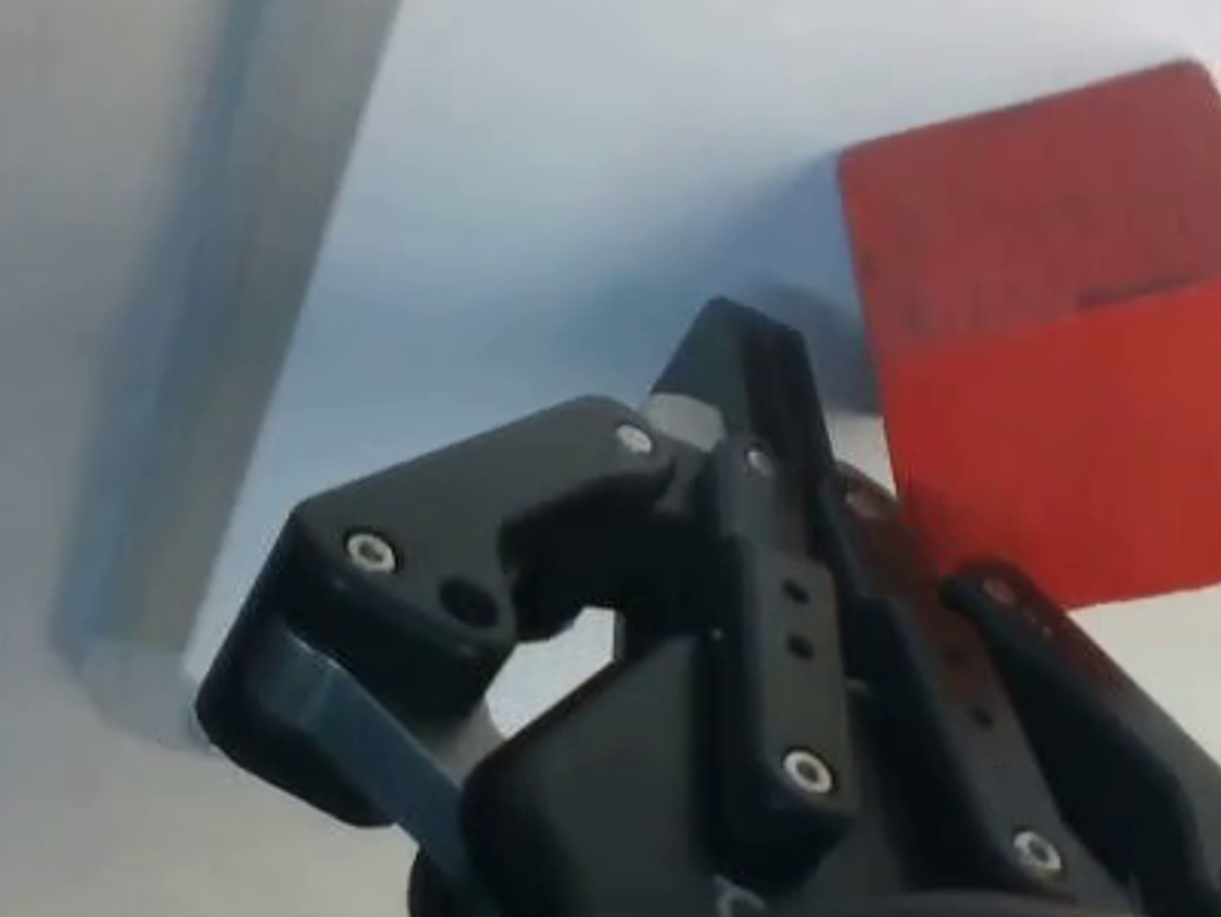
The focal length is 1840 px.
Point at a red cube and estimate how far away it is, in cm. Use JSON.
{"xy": [1076, 320], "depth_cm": 21.8}
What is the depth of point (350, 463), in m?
0.31
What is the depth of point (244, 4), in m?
0.26
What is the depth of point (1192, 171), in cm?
23.2
